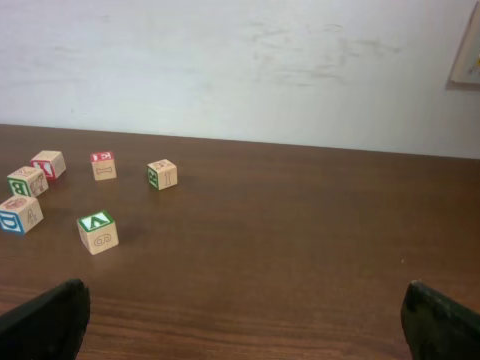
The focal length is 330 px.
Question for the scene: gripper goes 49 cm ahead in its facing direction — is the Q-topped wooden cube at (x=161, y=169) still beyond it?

No

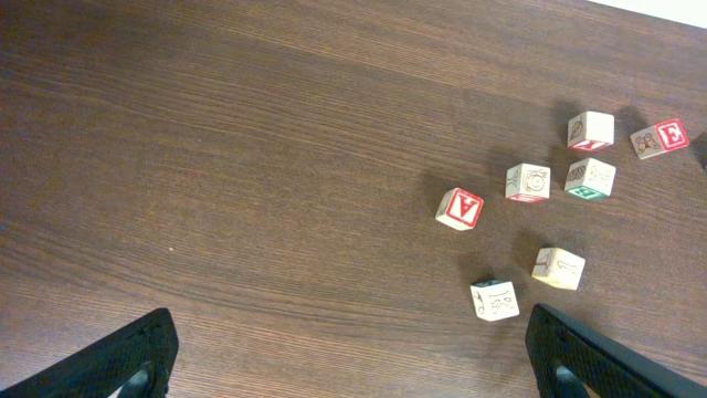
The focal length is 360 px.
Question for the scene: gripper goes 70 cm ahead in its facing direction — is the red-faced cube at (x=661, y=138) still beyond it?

No

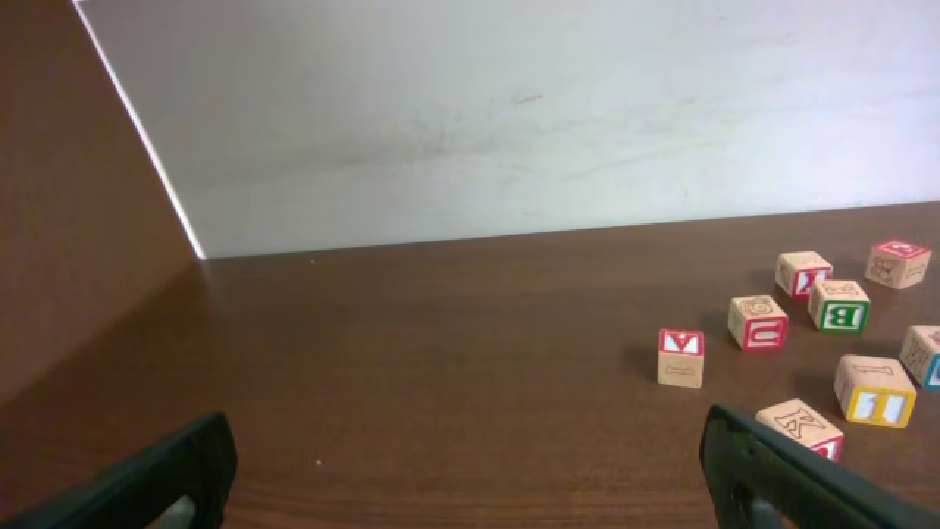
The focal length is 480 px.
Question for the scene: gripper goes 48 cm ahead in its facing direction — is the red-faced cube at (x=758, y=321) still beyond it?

No

